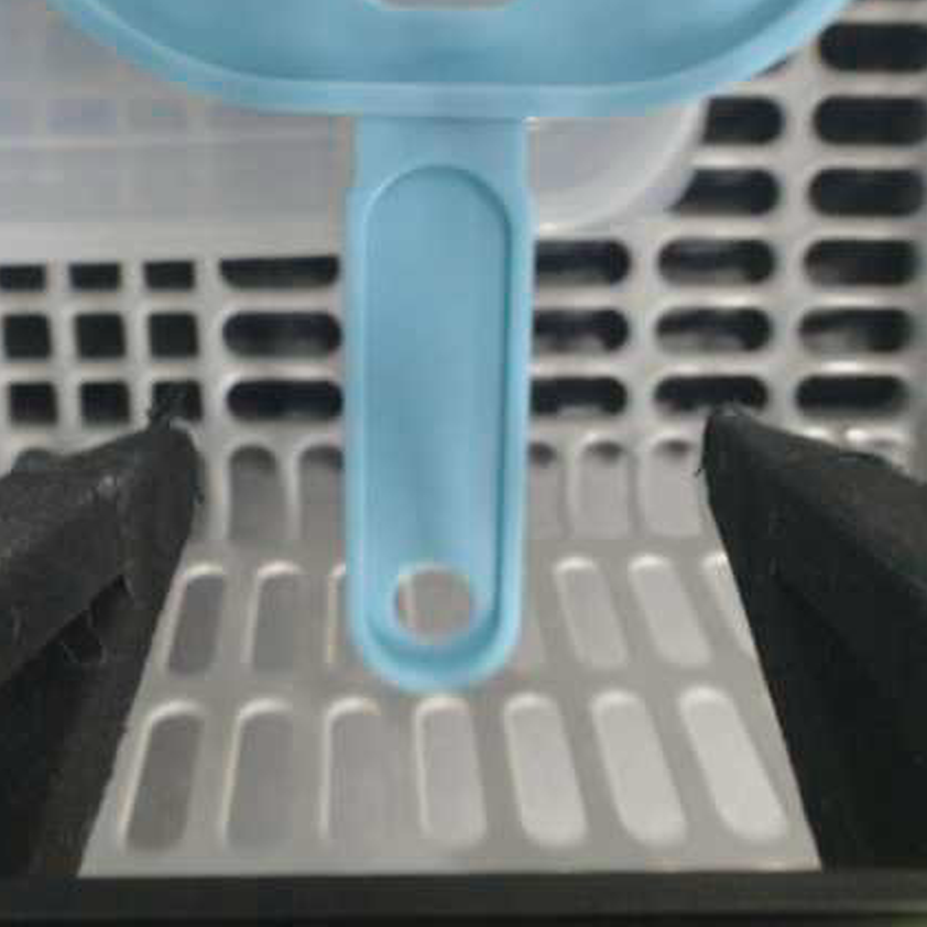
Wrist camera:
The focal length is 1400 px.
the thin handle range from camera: 19 cm
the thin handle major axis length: 8 cm
